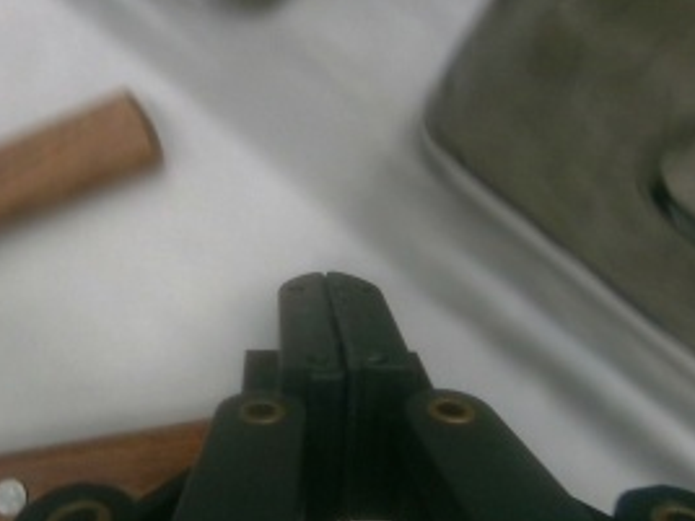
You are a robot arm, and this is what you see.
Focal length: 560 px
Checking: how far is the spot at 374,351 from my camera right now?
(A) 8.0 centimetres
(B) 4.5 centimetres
A
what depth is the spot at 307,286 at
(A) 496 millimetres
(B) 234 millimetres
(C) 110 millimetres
C
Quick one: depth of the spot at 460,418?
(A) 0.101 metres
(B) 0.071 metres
B
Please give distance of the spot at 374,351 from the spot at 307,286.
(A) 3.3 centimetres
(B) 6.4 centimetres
A
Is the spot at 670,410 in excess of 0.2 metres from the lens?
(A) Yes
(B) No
B
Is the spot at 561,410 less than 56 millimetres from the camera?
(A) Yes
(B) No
B
